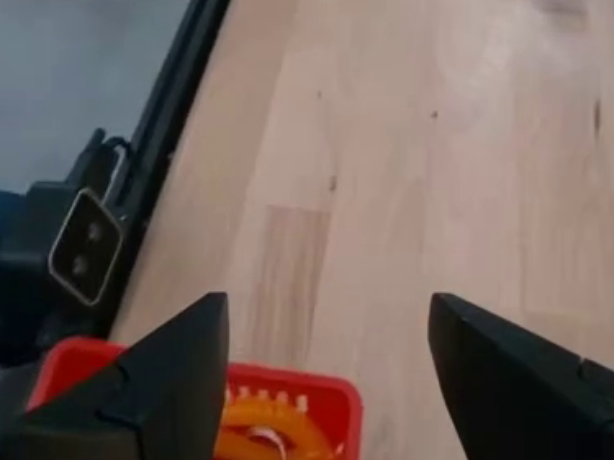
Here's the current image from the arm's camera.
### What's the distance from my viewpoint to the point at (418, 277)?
Approximately 25.4 centimetres.

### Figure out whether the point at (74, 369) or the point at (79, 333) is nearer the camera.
That would be the point at (74, 369).

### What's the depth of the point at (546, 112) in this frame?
About 30.1 centimetres.

